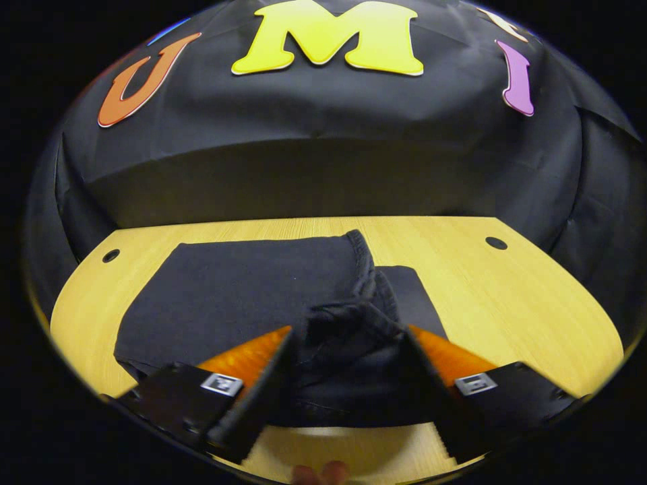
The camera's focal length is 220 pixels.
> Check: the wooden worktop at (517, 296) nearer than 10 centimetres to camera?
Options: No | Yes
No
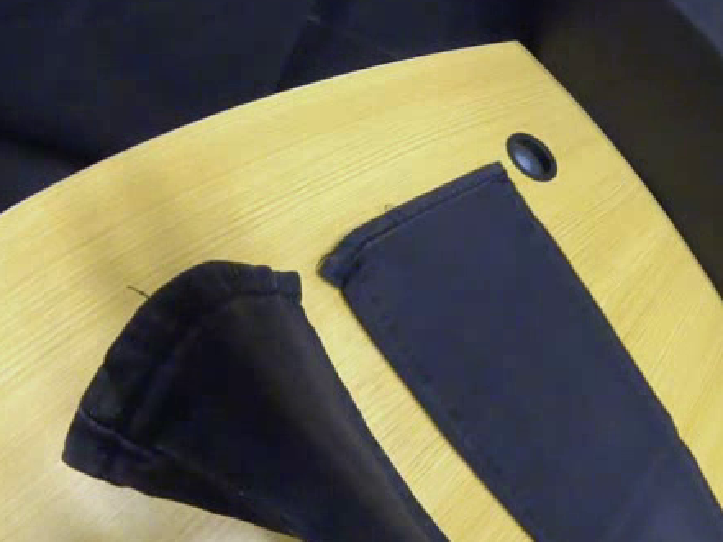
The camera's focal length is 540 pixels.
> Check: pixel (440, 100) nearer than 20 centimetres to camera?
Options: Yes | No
No
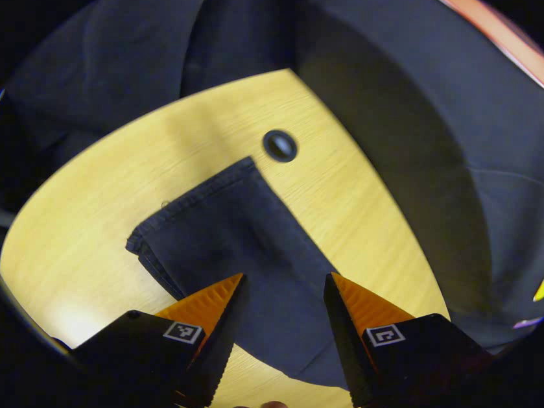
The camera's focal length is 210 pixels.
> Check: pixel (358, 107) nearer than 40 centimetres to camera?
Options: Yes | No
Yes
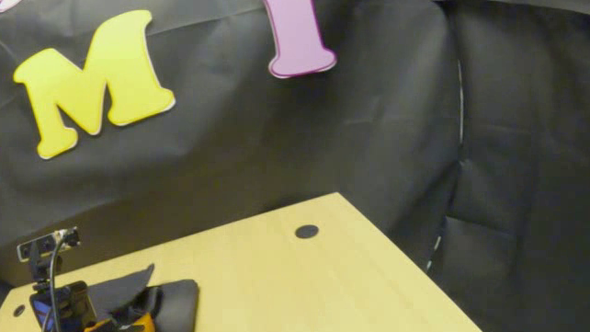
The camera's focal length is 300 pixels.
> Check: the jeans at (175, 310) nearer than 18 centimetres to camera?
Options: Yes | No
No
